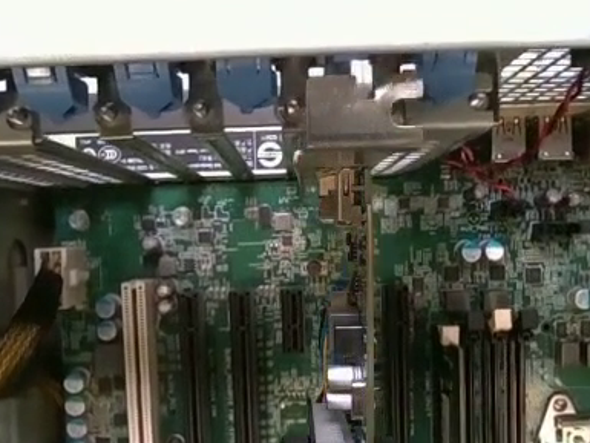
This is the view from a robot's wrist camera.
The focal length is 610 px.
As seen in the photo, which lies farther from the camera: the surface at (55, 154) or the surface at (500, 124)?
(A) the surface at (55, 154)
(B) the surface at (500, 124)
-> (B) the surface at (500, 124)
Does the gap between the lens and the surface at (43, 258) exceed 4 in?
(A) No
(B) Yes
-> (B) Yes
I want the one farther from the camera, the surface at (52, 173) or the surface at (458, 264).
(A) the surface at (52, 173)
(B) the surface at (458, 264)
-> (B) the surface at (458, 264)
How far does the surface at (506, 368) lie from the point of view of this shot?
(A) 5.3 in
(B) 17.0 in
(C) 2.9 in
(D) 9.5 in
-> (D) 9.5 in
I'd like the distance from the camera to the surface at (547, 367).
(A) 14.5 in
(B) 21.9 in
(C) 9.5 in
-> (C) 9.5 in
